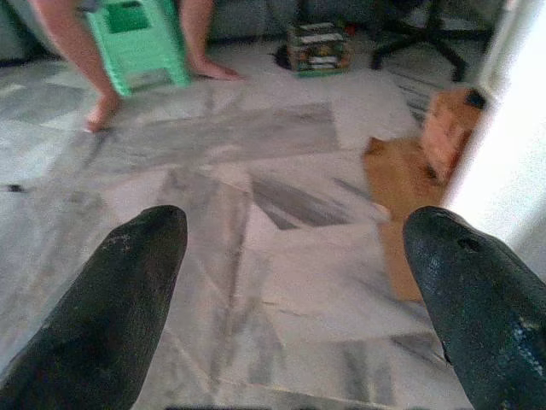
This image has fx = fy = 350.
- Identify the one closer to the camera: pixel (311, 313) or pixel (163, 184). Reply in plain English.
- Of the two, pixel (311, 313) and pixel (163, 184), the one nearest the camera is pixel (311, 313).
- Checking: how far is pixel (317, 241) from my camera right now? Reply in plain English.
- Pixel (317, 241) appears at a camera distance of 92.0 centimetres.
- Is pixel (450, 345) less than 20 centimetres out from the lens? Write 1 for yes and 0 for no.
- 1
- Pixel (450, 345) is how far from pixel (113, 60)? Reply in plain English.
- The distance of pixel (113, 60) from pixel (450, 345) is about 165.2 centimetres.
